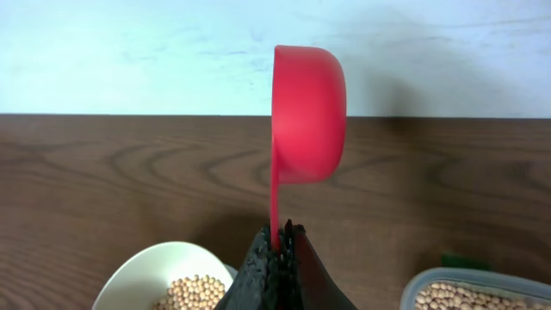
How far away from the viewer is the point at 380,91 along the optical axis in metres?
0.38

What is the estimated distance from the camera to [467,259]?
31.0 cm

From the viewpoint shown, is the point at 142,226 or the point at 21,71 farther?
the point at 21,71

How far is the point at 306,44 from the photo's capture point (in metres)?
0.33

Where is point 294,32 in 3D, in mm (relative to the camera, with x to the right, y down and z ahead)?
(24, -136, 313)

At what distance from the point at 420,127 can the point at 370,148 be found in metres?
0.08

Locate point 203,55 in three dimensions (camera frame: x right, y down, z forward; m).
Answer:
(-0.091, -0.129, 0.367)

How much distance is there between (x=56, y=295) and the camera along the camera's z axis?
0.41 m

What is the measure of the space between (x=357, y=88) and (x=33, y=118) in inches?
28.55

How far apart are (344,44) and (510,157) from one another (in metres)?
0.26

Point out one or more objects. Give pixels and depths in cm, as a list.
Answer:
- tub [482,288]: 25.1 cm
- red scoop [307,116]: 10.0 cm

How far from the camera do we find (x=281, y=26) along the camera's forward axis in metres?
0.31

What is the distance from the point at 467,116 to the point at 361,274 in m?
0.26

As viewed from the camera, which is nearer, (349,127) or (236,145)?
(349,127)

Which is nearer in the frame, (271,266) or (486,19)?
(271,266)

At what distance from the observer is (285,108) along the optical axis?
10.0cm

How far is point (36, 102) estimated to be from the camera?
59.1 cm

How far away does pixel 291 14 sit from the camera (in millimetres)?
293
